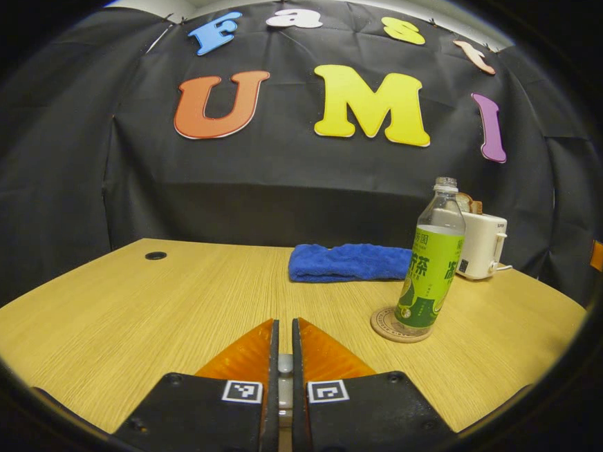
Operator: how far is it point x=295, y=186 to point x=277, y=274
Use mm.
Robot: around 253 mm
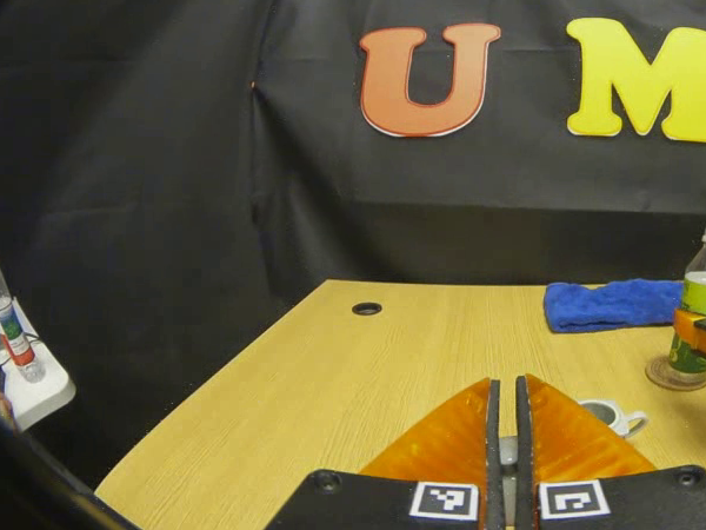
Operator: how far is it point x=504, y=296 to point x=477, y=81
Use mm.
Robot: around 476 mm
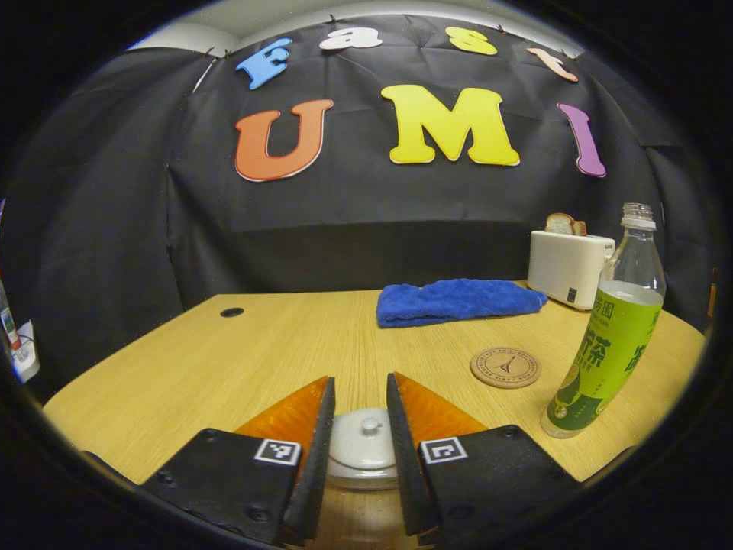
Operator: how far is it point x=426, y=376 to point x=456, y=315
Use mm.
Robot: around 154 mm
